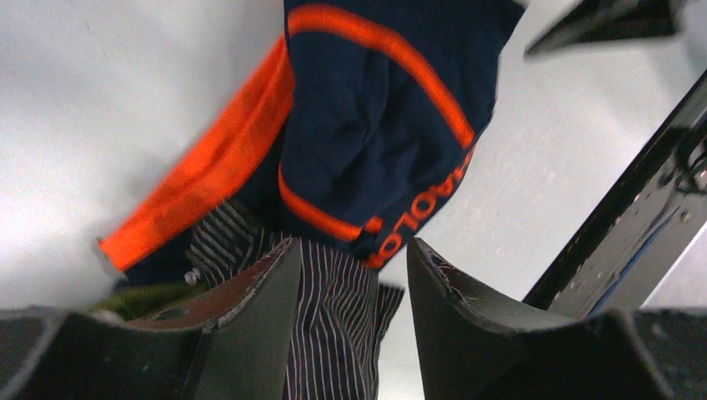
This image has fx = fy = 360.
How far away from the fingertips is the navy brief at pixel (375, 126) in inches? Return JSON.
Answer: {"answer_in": 3.6}
